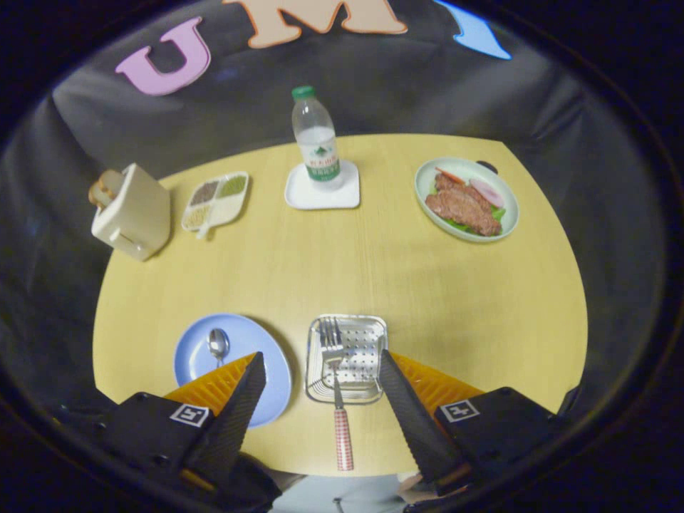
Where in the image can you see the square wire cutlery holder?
(363,334)

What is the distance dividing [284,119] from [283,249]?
0.426m

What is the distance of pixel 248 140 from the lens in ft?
1.827

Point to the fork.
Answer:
(335, 385)

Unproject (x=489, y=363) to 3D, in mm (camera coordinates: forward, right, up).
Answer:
(245, 212, -168)

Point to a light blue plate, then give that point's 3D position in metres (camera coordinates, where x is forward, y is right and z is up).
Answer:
(198, 355), at (0.293, -0.231, -0.184)

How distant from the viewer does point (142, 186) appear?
36.7cm

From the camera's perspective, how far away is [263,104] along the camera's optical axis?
0.448 m

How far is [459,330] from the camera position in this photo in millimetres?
282

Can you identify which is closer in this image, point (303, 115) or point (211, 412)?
point (211, 412)

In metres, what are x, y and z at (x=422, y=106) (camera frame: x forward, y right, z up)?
(0.451, 0.216, 0.442)

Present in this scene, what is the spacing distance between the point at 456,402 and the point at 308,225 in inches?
14.66

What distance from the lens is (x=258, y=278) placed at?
0.362 meters

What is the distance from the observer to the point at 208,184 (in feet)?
1.565

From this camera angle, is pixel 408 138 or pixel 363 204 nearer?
pixel 363 204

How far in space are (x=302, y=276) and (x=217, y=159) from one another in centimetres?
52.1

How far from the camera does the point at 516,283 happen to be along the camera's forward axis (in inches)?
11.73

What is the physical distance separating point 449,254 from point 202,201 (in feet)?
1.681

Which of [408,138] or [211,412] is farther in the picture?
[408,138]

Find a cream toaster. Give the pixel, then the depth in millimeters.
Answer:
[132, 211], 316 millimeters

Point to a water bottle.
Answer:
(315,139)

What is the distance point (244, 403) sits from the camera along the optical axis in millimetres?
86
